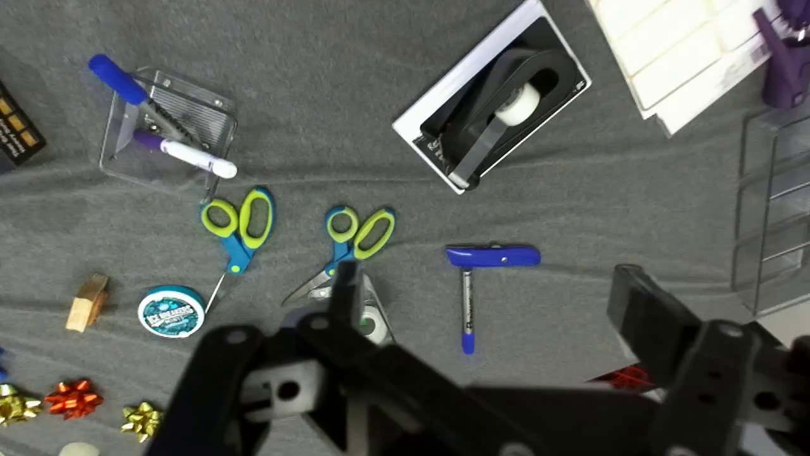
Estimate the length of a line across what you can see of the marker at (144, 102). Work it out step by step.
Actual size ≈ 11.5 cm
Opposite edges: (92, 57), (192, 143)
Apparent size = √((192 − 92)² + (143 − 57)²) = 132 px
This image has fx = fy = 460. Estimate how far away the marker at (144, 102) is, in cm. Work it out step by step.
Distance = focal length × actual size ÷ apparent size = 460 × 11.5 ÷ 132 = 40.1 cm
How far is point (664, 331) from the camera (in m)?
0.13
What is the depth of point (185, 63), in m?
0.46
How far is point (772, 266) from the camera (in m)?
0.72
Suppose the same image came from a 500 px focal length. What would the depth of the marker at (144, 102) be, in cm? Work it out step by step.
Distance = focal length × actual size ÷ apparent size = 500 × 11.5 ÷ 132 = 43.6 cm
